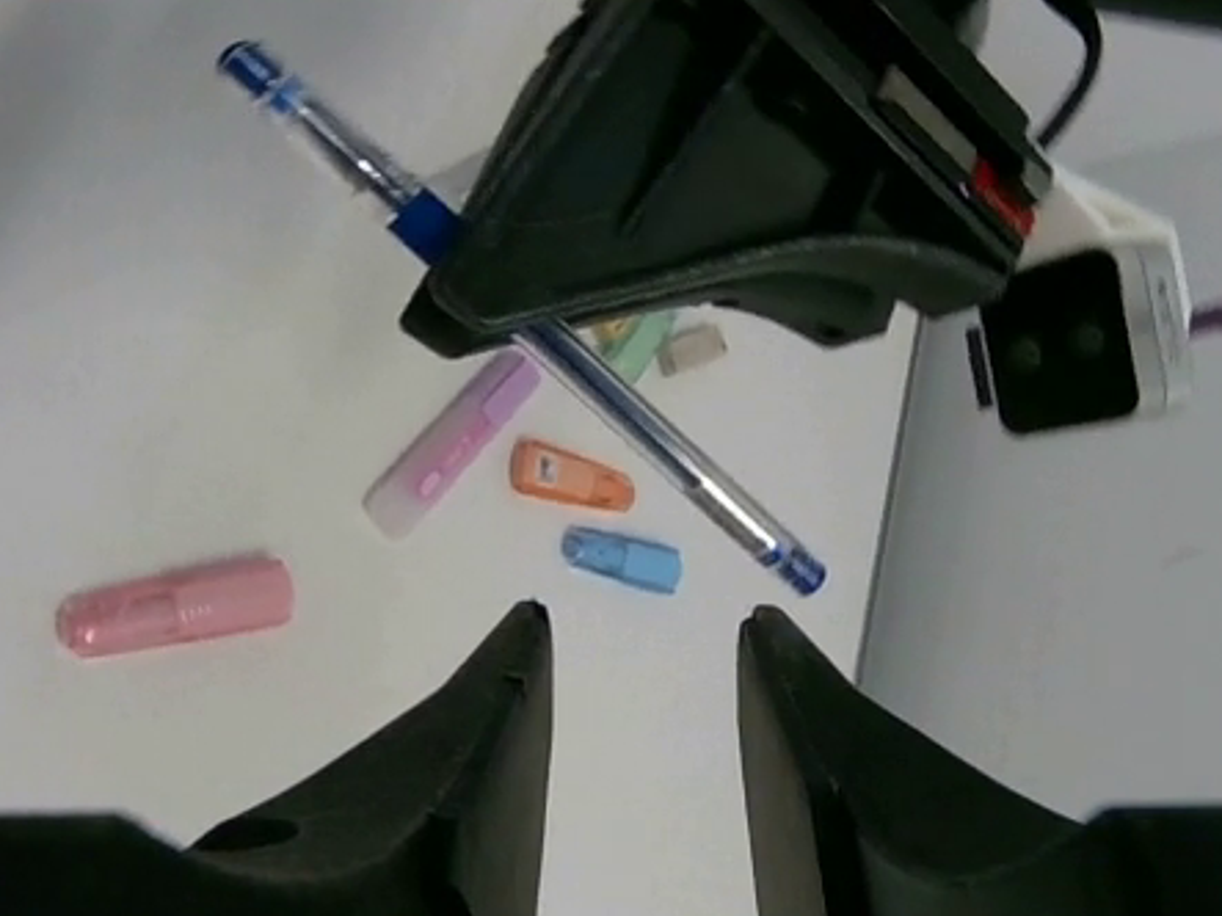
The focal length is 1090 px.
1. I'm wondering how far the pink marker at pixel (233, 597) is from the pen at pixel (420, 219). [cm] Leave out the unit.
27.3
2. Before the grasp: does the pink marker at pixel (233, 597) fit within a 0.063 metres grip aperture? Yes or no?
yes
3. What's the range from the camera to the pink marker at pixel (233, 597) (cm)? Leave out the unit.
41.2
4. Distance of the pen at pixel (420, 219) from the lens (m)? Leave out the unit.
0.185
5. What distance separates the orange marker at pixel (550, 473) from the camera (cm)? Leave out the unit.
54.5
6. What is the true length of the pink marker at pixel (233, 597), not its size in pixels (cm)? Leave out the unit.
8.5
